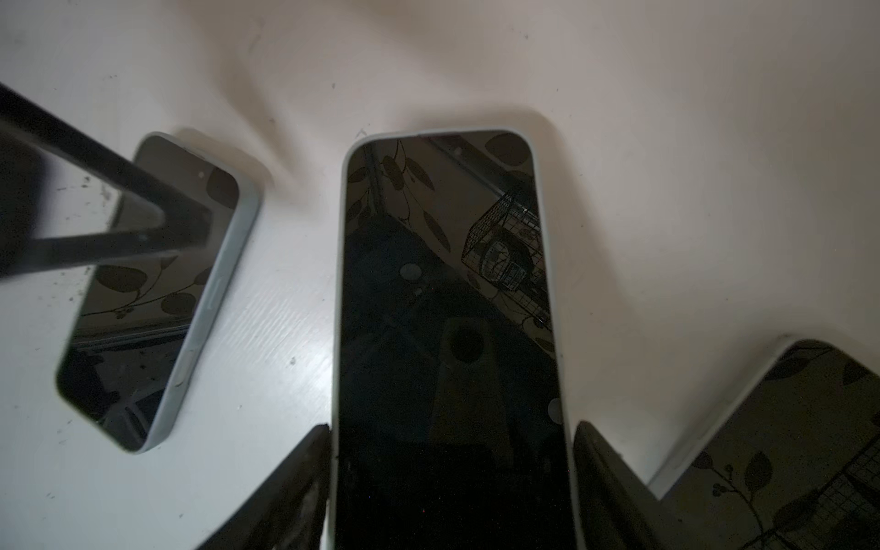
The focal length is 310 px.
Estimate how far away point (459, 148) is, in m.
0.115
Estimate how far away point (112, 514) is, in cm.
17.2
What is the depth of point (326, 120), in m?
0.154
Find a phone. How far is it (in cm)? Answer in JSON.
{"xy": [450, 470], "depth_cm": 9.1}
